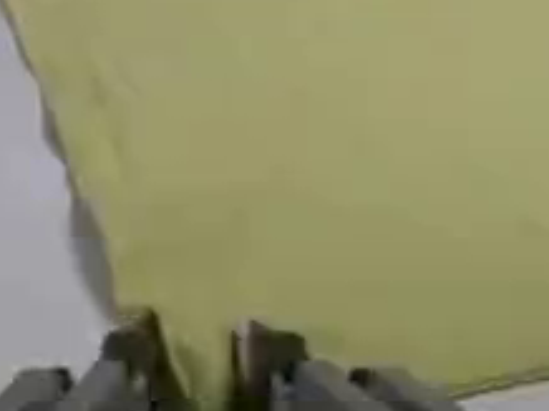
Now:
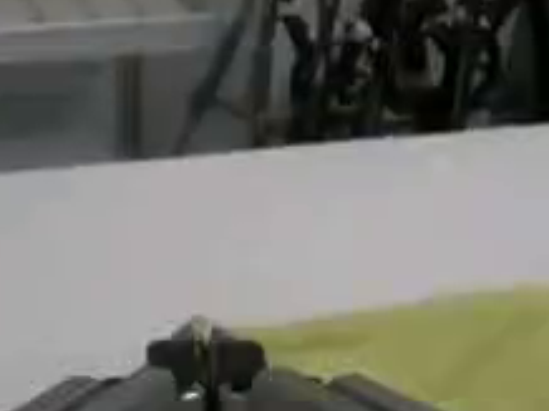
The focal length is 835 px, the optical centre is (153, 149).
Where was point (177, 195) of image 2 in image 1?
out of view
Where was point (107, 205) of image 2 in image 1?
out of view
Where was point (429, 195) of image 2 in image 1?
out of view
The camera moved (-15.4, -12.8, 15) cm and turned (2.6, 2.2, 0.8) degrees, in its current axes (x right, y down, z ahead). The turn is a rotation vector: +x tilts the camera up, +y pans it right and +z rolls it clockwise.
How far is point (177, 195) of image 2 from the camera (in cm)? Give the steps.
Match in image 1: out of view, so can't triangulate
Depth ≈ 44.0 cm
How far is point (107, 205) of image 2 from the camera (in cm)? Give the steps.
Match in image 1: out of view, so can't triangulate
Depth ≈ 42.5 cm
